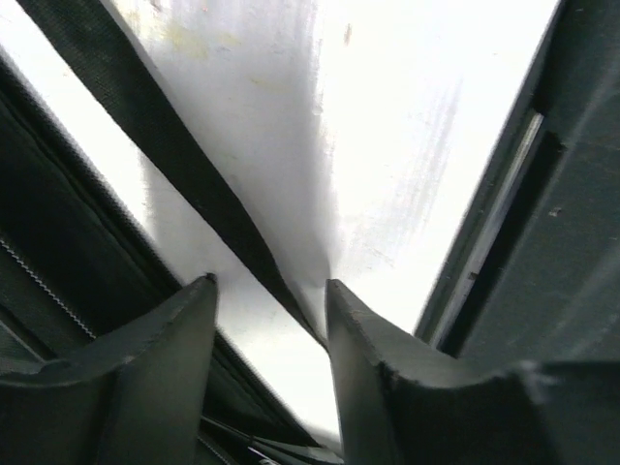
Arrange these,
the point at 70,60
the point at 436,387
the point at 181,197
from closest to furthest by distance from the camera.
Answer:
1. the point at 436,387
2. the point at 70,60
3. the point at 181,197

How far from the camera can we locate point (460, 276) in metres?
0.171

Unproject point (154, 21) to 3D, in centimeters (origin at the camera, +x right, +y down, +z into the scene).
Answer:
(-4.0, -5.5, 10.6)

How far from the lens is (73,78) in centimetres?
10.9

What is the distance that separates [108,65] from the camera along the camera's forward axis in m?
0.109

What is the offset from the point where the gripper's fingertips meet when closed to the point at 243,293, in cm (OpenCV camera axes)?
(-1.0, 0.4, 0.6)

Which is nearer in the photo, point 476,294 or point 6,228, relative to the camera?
point 6,228

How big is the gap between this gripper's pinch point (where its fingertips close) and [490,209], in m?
0.085

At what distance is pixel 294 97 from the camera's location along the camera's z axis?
12.2 centimetres

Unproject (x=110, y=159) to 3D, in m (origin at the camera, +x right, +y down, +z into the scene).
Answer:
(-0.060, -0.022, 0.122)

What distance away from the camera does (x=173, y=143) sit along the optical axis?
0.402ft

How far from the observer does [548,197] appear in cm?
15.6

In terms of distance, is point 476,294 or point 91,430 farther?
point 476,294

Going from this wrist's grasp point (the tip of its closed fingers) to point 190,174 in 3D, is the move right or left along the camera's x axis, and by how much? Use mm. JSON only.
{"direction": "left", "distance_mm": 22}

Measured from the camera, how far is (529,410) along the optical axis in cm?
4.0

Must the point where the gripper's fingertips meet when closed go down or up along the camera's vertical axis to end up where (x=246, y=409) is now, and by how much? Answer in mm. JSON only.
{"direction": "down", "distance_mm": 60}

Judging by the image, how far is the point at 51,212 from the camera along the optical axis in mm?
126

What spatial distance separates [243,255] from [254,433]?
9.7 centimetres

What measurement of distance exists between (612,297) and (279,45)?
17.4 cm

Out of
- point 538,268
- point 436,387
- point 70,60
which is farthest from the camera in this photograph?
point 538,268

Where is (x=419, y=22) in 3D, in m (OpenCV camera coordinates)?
(0.030, -0.058, 0.118)

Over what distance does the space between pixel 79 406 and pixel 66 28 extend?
0.094 m

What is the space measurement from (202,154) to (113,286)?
58mm

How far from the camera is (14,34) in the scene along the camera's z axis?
0.102m

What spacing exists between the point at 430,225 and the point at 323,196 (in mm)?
42

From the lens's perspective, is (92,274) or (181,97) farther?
(92,274)

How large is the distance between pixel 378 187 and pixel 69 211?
0.100 metres
